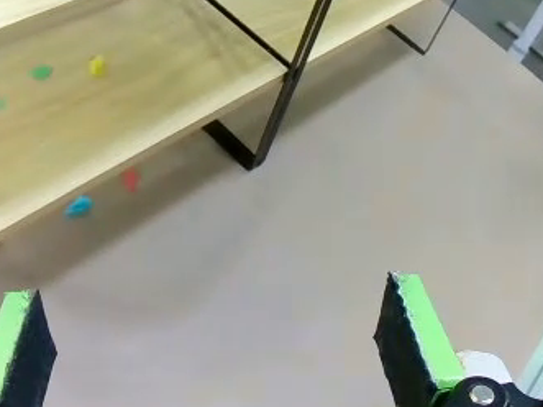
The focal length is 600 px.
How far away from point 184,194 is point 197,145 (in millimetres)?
75

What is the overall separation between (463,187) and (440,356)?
0.711 metres

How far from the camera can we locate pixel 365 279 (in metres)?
0.658

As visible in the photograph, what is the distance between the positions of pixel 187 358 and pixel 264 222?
0.184 metres

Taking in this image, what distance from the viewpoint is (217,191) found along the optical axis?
67.0cm

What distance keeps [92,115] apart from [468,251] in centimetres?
48.7

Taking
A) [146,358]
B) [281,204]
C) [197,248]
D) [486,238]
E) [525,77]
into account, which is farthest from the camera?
[525,77]

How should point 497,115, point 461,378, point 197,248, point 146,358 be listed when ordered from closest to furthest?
point 461,378
point 146,358
point 197,248
point 497,115

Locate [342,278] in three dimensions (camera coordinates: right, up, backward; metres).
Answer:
(0.078, -0.082, -0.650)

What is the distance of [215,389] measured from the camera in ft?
1.771

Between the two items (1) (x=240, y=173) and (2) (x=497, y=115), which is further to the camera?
(2) (x=497, y=115)

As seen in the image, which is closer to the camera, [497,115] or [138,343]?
[138,343]

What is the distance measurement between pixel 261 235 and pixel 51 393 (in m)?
0.279

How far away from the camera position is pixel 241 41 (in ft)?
1.899

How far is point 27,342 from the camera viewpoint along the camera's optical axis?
11.8 cm

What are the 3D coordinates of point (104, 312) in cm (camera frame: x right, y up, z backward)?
(-15.8, -10.6, -54.9)

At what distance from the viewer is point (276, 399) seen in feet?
1.807

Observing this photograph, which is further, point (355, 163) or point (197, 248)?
point (355, 163)

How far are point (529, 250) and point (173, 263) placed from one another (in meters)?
0.473

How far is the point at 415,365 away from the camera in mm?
116

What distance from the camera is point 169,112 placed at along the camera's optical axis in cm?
49.9

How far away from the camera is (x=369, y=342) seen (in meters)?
0.615

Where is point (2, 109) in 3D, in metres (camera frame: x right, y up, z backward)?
(-0.220, 0.075, -0.450)
